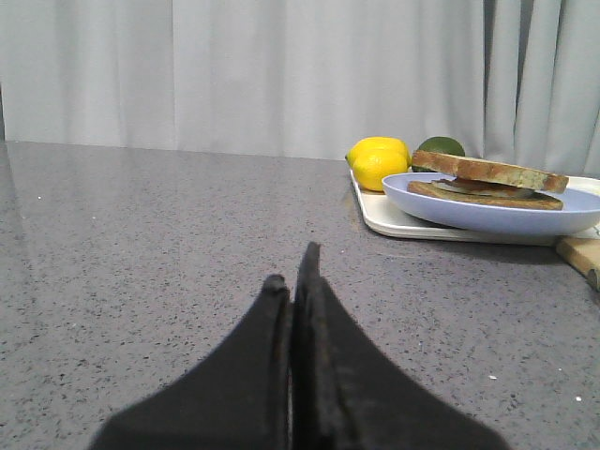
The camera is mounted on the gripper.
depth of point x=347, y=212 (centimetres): 52.7
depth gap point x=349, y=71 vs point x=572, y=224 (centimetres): 34.8
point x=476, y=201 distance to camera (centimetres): 45.4
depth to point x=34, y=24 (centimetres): 72.4
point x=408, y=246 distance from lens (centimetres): 43.9
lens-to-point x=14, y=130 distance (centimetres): 78.8
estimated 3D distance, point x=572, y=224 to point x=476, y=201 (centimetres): 8.4
